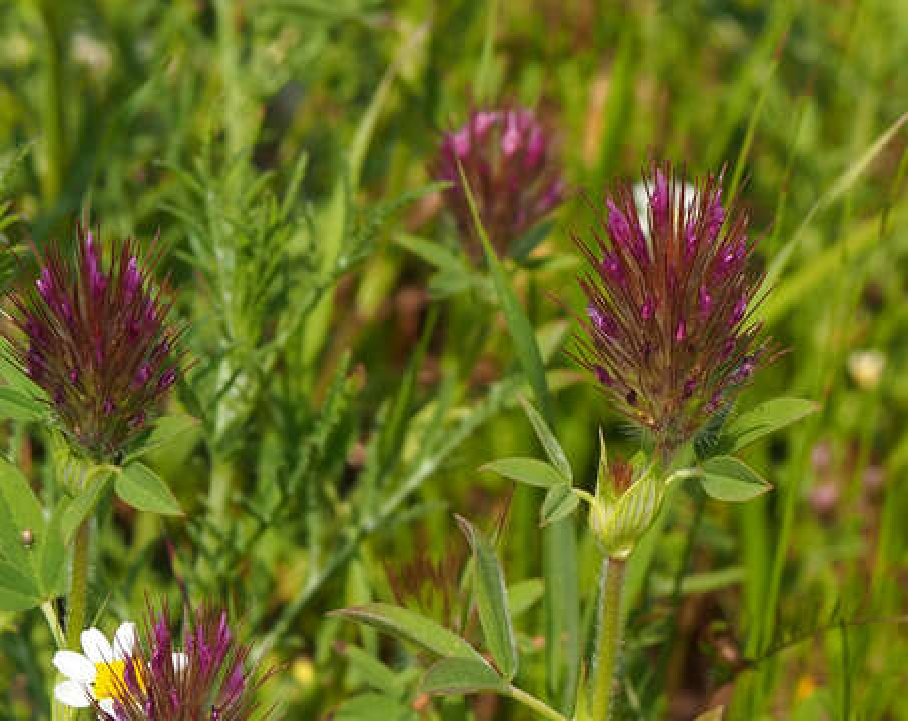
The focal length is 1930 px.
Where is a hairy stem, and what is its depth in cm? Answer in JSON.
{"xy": [79, 583], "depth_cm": 18.6}
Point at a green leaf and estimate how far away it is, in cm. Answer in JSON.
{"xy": [512, 313], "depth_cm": 21.2}
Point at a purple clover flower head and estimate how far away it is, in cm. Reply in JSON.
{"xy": [670, 305], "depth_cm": 17.4}
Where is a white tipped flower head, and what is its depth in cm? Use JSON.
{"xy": [95, 669], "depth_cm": 18.0}
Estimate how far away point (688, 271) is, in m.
0.17
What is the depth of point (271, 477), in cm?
23.9
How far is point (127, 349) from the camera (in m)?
0.18
